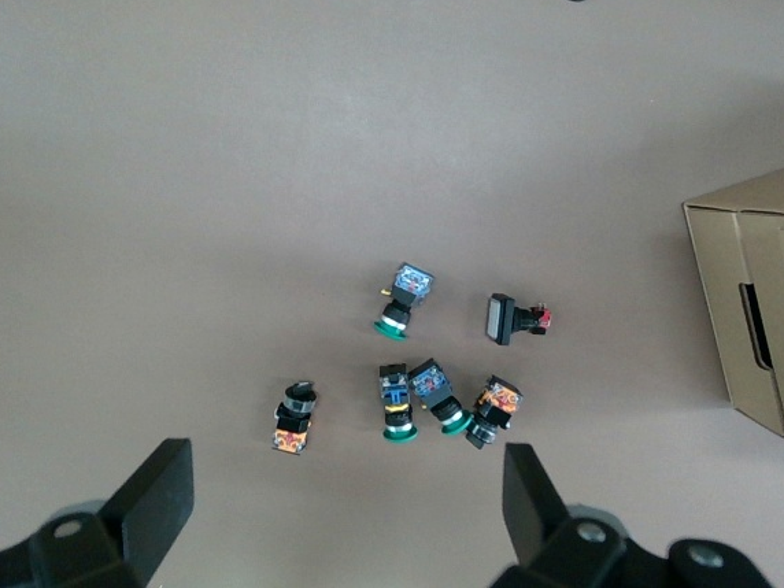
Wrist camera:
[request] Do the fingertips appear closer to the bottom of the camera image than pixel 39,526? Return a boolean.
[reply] False
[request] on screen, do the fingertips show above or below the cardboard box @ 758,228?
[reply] Below
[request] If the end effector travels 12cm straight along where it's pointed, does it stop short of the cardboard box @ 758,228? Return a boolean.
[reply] True
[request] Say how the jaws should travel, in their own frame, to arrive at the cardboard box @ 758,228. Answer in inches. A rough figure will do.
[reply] right: 13, up: 2, forward: 11
